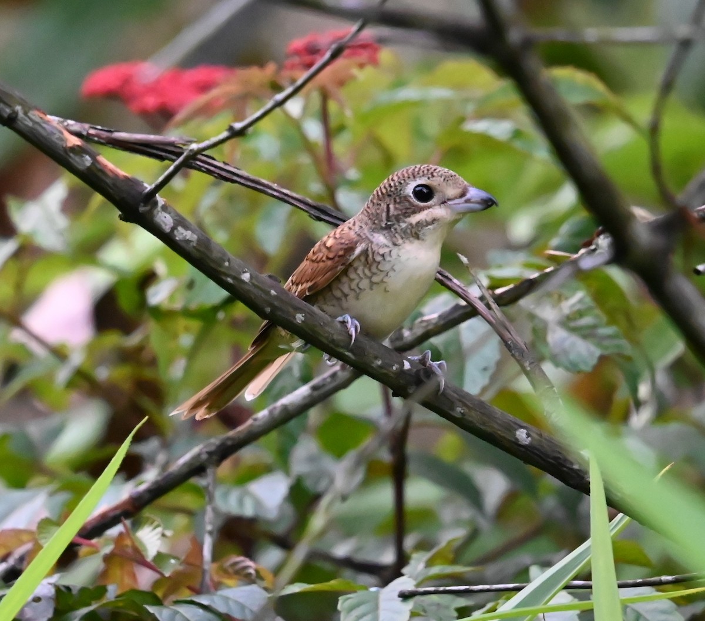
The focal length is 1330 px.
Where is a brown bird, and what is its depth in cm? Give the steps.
Position in the image: (358, 274)
Endpoints: (197, 418), (462, 181)
Apparent size = √((462 - 197)² + (418 - 181)²) = 356 px
True size ≈ 14.5 cm
Distance = focal length × true size / apparent size = 1330 × 14.5 / 356 = 54.2 cm
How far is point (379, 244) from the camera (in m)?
0.540
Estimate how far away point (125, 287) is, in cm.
62.1
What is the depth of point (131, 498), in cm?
52.2
